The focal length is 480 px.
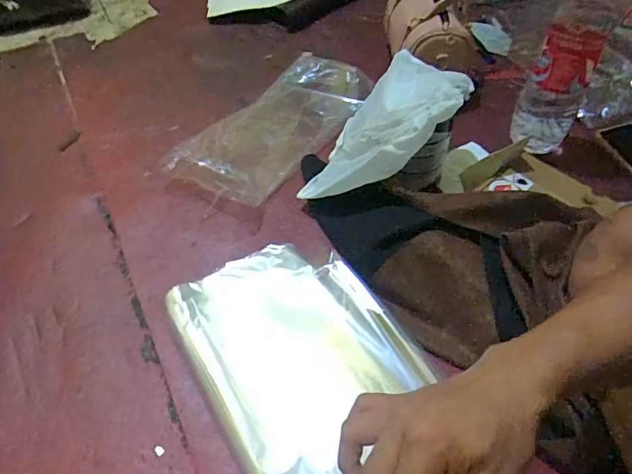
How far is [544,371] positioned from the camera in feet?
1.02

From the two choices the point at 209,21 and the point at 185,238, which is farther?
the point at 209,21

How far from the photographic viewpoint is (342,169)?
65.9cm

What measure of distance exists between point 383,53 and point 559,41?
1.626 feet

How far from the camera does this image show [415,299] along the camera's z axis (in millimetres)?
611

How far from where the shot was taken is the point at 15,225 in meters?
0.76

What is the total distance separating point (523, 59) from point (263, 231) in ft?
2.21

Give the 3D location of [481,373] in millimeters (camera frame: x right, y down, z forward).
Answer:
(112, 92, 321)

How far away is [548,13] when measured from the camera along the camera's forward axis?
103.5 centimetres

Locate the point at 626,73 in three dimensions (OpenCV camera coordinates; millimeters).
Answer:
(632, -333, 967)

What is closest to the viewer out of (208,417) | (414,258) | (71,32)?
(208,417)

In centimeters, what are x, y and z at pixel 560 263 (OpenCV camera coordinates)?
(26.9, 2.9, 52.2)

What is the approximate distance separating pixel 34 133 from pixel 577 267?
91.4 centimetres

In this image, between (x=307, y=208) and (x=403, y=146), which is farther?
(x=307, y=208)

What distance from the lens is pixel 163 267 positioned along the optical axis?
64.9cm

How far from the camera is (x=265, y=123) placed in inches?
33.59

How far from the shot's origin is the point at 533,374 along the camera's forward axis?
311 millimetres

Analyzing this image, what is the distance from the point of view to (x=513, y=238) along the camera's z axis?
1.807ft

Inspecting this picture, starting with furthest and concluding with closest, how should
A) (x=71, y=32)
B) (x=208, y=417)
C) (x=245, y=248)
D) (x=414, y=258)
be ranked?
(x=71, y=32)
(x=245, y=248)
(x=414, y=258)
(x=208, y=417)

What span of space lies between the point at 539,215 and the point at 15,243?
0.75 meters

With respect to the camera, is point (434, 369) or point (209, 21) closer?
point (434, 369)

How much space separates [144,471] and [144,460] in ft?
0.04

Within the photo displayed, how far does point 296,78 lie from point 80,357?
64.2 cm
